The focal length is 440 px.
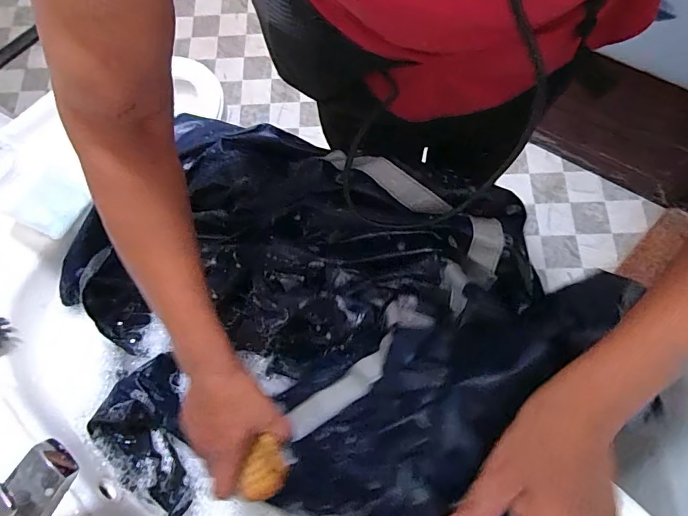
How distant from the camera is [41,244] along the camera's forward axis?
0.56 metres

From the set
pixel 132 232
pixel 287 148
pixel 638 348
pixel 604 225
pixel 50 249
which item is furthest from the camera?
pixel 604 225

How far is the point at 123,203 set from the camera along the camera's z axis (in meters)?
0.33

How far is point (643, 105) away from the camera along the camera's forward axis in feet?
5.12

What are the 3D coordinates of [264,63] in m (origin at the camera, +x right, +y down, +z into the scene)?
(-0.301, -0.730, 1.632)

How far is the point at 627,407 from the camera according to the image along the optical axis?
0.886 ft

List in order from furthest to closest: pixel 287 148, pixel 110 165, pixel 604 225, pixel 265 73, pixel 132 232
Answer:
1. pixel 265 73
2. pixel 604 225
3. pixel 287 148
4. pixel 132 232
5. pixel 110 165

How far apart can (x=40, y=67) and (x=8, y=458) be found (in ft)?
5.70

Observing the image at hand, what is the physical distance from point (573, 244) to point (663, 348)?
1.23 meters

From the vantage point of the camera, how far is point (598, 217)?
1373 mm

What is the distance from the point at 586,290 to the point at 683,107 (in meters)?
1.49

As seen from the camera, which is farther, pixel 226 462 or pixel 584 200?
pixel 584 200

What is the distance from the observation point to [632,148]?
1549 millimetres

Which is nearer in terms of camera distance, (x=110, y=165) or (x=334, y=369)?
(x=110, y=165)

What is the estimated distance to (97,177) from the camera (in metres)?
0.32

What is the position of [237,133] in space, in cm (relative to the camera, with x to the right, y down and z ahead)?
(-12.1, -14.0, 48.7)

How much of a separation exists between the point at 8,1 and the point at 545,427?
247.4 centimetres

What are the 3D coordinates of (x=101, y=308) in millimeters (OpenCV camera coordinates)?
(-298, 62, 526)

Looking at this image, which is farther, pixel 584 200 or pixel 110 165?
pixel 584 200

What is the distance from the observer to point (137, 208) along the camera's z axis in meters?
0.33

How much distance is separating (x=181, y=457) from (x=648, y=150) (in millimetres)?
1717

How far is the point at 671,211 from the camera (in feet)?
4.50

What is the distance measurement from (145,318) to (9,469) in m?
0.20
